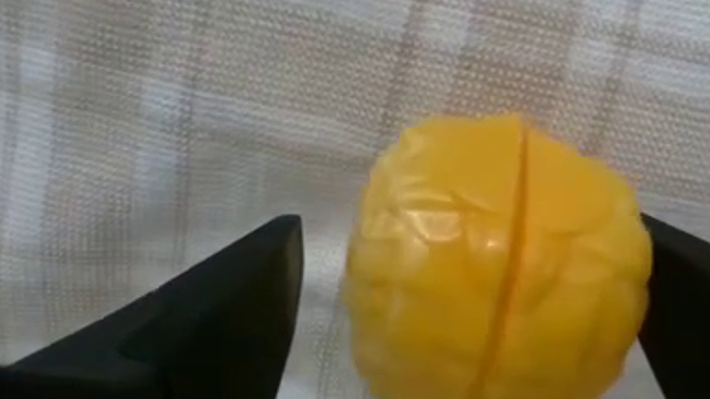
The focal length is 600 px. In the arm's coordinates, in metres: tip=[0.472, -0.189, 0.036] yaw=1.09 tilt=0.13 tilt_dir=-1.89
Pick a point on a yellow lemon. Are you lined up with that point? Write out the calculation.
Yellow lemon: at (496, 272)
Going straight down, the gripper lands at: (469, 237)
Gap right in the picture ≈ 0.004 m
Gap up in the picture ≈ 0.011 m, ignoring height (the point only appears below the landing spot because of the viewpoint)
Picture right, in the arm's axes = (cos(yaw), sin(yaw)) = (cos(1.09), sin(1.09)) = (0.462, 0.887)
Picture up, in the arm's axes = (-sin(yaw), cos(yaw)) = (-0.887, 0.462)
Move = gap right · picture right + gap up · picture up = 0.004 · (0.462, 0.887) + 0.011 · (-0.887, 0.462) = (-0.008, 0.009) m
Goal = tip + move = (0.472, -0.189) + (-0.008, 0.009) = (0.464, -0.180) m
Length of the move = √((-0.008)² + 0.009²) = 0.012 m
Lined up (within 0.02 m)? 0.012 < 0.02, so yes
